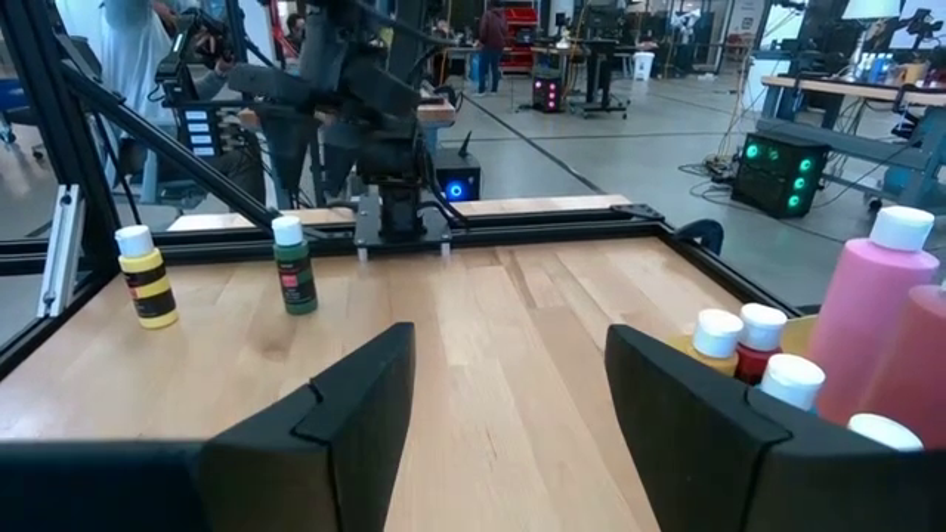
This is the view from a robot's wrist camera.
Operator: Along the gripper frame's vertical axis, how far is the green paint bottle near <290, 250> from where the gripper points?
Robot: 9.9 cm down
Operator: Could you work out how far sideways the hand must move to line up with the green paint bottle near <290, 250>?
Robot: 18.8 cm left
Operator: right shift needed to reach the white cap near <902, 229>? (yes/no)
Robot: yes
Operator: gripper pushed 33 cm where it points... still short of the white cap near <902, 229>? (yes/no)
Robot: no
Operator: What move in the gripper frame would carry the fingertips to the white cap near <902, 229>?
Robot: 26.6 cm right, 3.2 cm down, 19.8 cm forward
